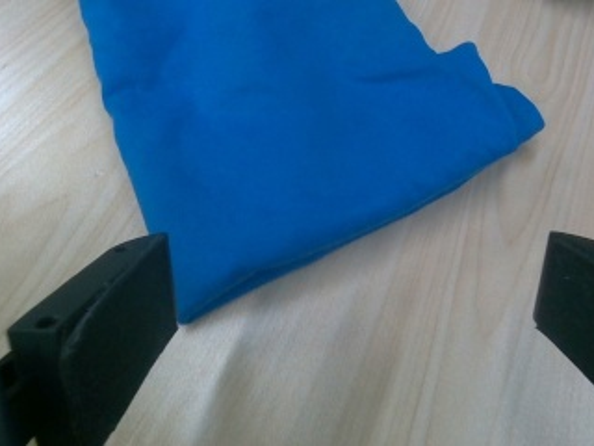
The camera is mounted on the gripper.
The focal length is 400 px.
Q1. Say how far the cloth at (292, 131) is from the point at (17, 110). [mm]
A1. approx 126mm

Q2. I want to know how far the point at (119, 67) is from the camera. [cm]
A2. Estimated at 18.0cm.

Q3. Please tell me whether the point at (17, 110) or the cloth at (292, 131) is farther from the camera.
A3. Farther: the point at (17, 110)

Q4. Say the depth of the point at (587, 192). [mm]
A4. I'd say 166mm.

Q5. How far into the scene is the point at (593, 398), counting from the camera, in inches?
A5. Estimated at 5.1in.

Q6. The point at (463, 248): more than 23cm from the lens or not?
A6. No

